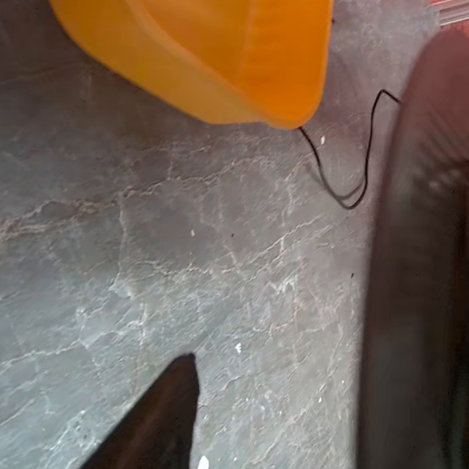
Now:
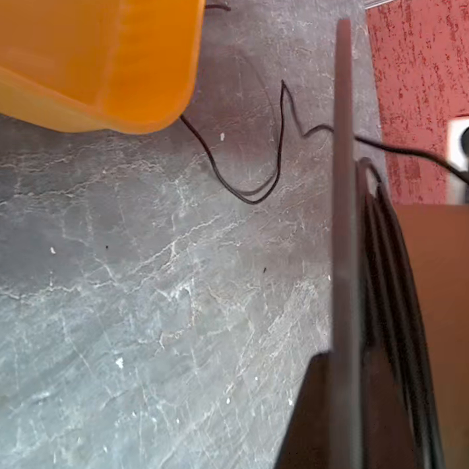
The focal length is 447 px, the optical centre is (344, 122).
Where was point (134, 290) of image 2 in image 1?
[251, 279]
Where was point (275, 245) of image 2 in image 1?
[361, 251]
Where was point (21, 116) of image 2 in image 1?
[179, 104]
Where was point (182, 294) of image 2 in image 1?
[287, 289]
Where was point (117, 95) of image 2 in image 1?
[251, 91]
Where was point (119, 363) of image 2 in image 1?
[237, 348]
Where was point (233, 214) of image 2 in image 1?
[329, 216]
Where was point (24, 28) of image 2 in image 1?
[180, 24]
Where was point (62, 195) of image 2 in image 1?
[201, 182]
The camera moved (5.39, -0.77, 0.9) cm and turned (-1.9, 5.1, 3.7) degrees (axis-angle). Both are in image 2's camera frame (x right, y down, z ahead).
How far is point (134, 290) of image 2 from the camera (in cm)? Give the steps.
Match in image 1: (251, 279)
Lens distortion: small, but non-square pixels can throw off triangulation
Depth ≈ 29.5 cm
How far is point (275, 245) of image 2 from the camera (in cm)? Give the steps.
Match in image 1: (361, 251)
Lens distortion: small, but non-square pixels can throw off triangulation
Depth ≈ 45.1 cm
